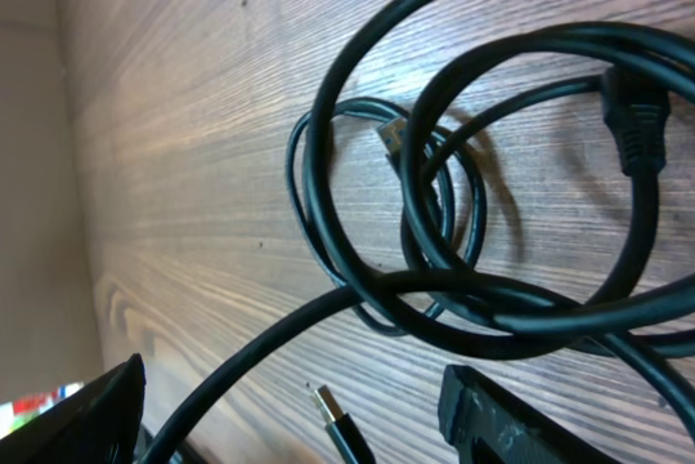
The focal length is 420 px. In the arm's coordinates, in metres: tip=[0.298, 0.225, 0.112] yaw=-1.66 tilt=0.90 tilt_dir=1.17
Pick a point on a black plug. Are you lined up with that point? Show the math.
Black plug: pixel (635, 97)
Where the gripper would land, going straight down: (526, 281)
Error right in the picture ≈ 0.033 m
Error up in the picture ≈ 0.068 m
Picture right, in the arm's axes = (cos(yaw), sin(yaw)) = (cos(-1.66), sin(-1.66)) = (-0.089, -0.996)
Picture up, in the arm's axes = (-sin(yaw), cos(yaw)) = (0.996, -0.089)
Move = error right × picture right + error up × picture up = 0.033 × (-0.089, -0.996) + 0.068 × (0.996, -0.089) = (0.065, -0.039) m
Target = tip + move = (0.298, 0.225) + (0.065, -0.039) = (0.363, 0.186) m
Distance to move = √(0.065² + (-0.039)²) = 0.076 m
Lined up (within 0.02 m)? 0.076 ≥ 0.02, so no
